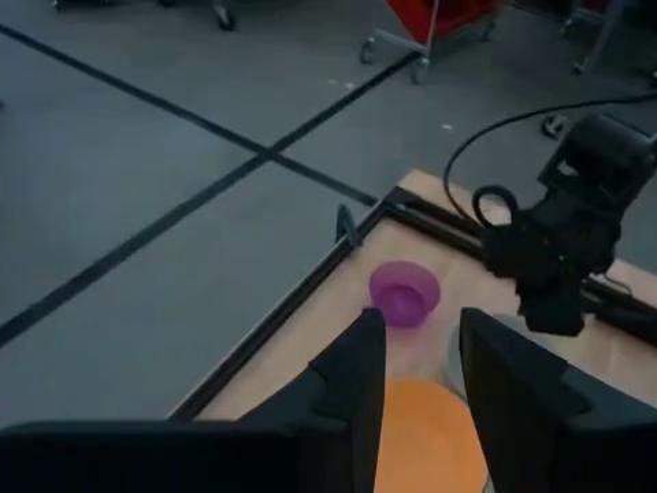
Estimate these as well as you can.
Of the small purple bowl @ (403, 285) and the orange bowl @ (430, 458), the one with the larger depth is the small purple bowl.
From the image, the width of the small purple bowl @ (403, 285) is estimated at 4.6 inches.
